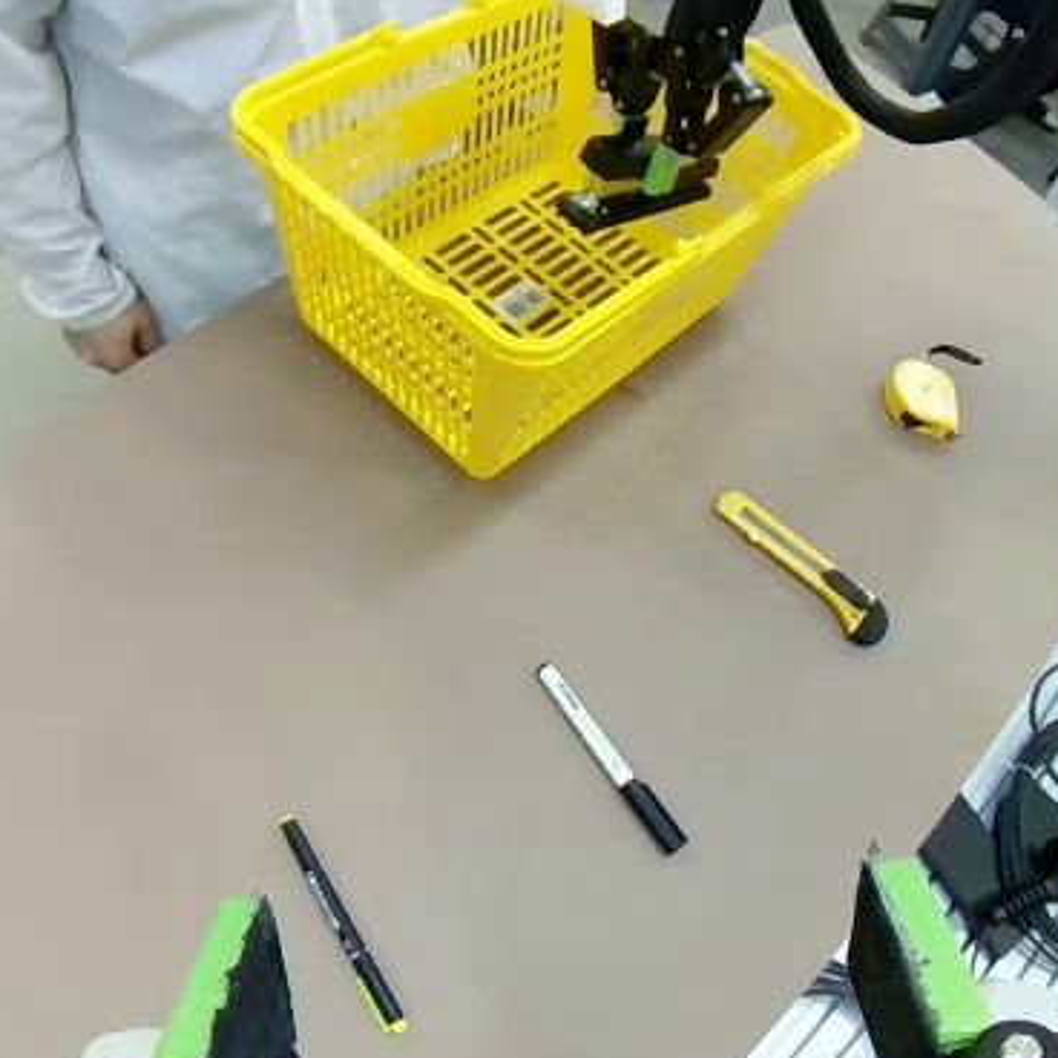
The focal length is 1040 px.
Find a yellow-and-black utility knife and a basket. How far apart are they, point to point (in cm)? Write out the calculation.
Yellow-and-black utility knife: at (861, 613), depth ~ 68.1 cm
Basket: at (415, 148), depth ~ 68.0 cm
Gap in the image plane ~ 45.0 cm
Depth gap = 68.1 - 68.0 = 0.1 cm
Total distance = sqrt(gap in the image plane**2 + depth gap**2) = sqrt(45.0**2 + 0.1**2) = 45.0 cm
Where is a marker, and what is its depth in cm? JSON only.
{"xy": [639, 794], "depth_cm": 60.6}
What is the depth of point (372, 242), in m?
0.516
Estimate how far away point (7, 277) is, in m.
1.793
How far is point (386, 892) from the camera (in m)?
0.569
